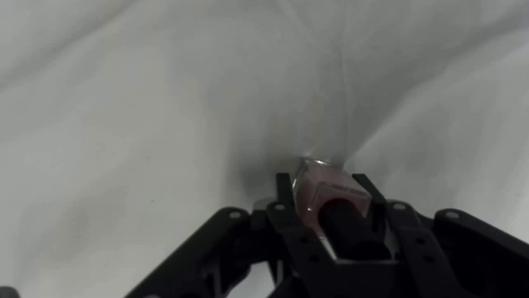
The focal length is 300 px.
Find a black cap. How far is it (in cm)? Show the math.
Position in the image: (345, 228)
Endpoints: (332, 245), (369, 224)
Apparent size = √((369 − 332)² + (245 − 224)²) = 43 px
Real size ≈ 1.7 cm
Distance from the camera = focal length × real size / apparent size = 300 × 1.7 / 43 = 11.9 cm
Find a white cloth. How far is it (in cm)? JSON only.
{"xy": [144, 124], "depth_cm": 16.4}
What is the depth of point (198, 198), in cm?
17.9
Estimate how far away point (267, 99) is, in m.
0.167
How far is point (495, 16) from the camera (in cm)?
16.7
